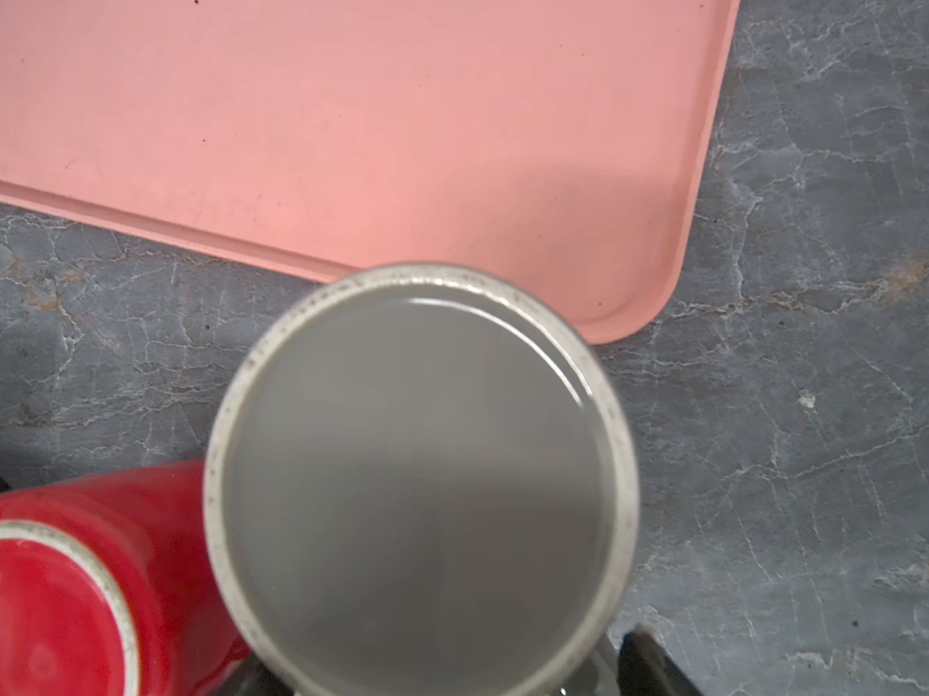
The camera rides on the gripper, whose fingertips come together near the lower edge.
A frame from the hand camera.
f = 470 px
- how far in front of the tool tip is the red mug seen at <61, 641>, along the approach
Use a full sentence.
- Measured along the approach axis, the fingertips are short of the red mug seen at <61, 641> by 0.016 m.
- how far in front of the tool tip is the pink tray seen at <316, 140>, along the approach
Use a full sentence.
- Measured along the approach axis, the fingertips are short of the pink tray seen at <316, 140> by 0.167 m.
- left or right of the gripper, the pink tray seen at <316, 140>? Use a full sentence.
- The pink tray seen at <316, 140> lies to the gripper's left.
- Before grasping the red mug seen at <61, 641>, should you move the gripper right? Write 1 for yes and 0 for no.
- 0
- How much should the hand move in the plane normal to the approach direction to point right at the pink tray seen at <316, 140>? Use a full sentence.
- To line the gripper up with the pink tray seen at <316, 140> in its own frame, it should move 0.056 m left and 0.090 m up.
